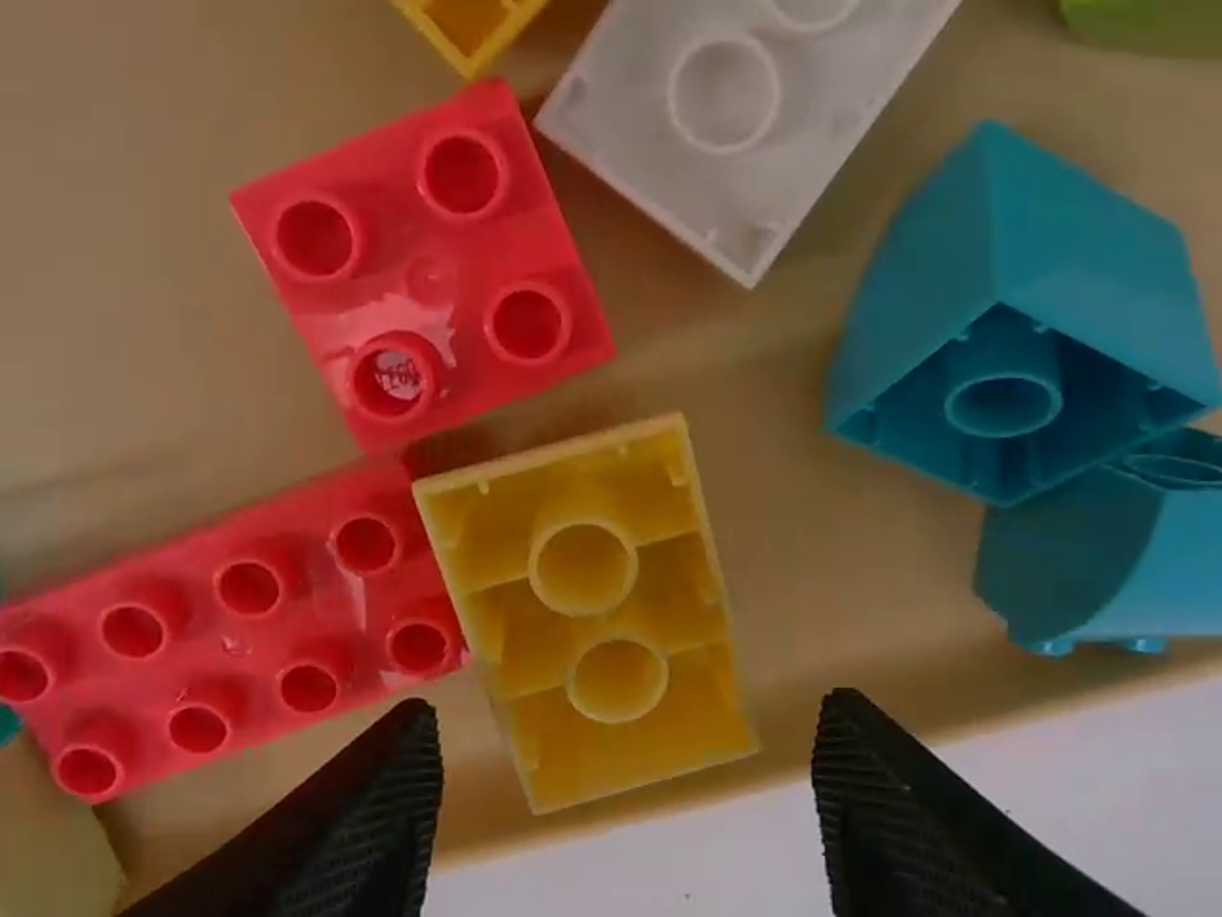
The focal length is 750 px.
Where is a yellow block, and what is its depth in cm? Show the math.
Position in the image: (596, 619)
Opposite edges: (474, 650), (720, 584)
Apparent size = √((720 − 474)² + (650 − 584)²) = 255 px
Actual size ≈ 3.2 cm
Distance = focal length × actual size / apparent size = 750 × 3.2 / 255 = 9.4 cm
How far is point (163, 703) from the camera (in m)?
0.10
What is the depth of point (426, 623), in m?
0.10
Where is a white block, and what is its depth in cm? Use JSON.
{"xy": [749, 119], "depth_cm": 8.7}
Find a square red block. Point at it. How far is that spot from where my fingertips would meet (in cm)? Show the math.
Where the fingertips would meet: at (631, 736), depth ≈ 9.5 cm
Square red block: at (424, 268), depth ≈ 8.2 cm
Ahead = object depth − fingertip depth = 8.2 − 9.5 = -1.3 cm
Right of the fingertips ≈ -2.3 cm
Down from the fingertips ≈ -5.6 cm
Straight-line distance = √(ahead² + right² + down²) = √((-1.3)² + (-2.3)² + (-5.6)²) = 6.2 cm
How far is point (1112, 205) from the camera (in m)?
0.09
